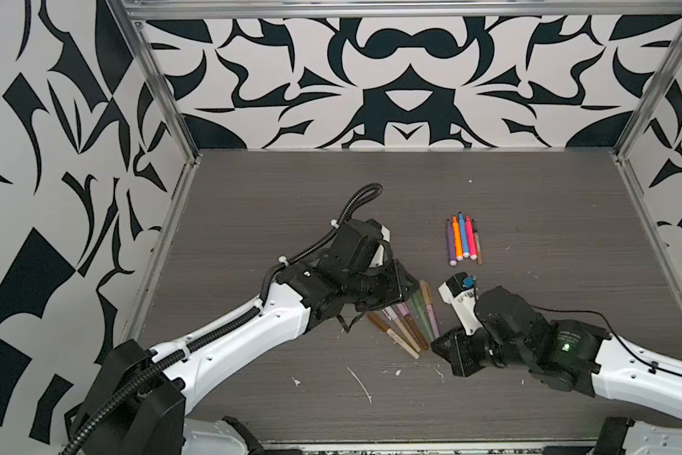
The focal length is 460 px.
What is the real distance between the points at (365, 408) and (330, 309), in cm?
32.3
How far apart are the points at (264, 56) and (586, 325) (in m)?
0.863
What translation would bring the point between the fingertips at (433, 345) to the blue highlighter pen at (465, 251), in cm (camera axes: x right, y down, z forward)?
9.6, -13.2, 24.5
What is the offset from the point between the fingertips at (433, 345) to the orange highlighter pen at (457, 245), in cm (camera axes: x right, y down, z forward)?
8.0, -14.4, 25.5
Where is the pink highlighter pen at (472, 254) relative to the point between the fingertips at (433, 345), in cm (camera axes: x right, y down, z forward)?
11.0, -12.5, 24.4
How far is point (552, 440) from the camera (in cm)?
78.5
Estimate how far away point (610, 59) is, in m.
1.072
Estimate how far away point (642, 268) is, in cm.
104.6
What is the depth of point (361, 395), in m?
0.840
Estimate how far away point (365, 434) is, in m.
0.798
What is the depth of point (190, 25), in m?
1.015
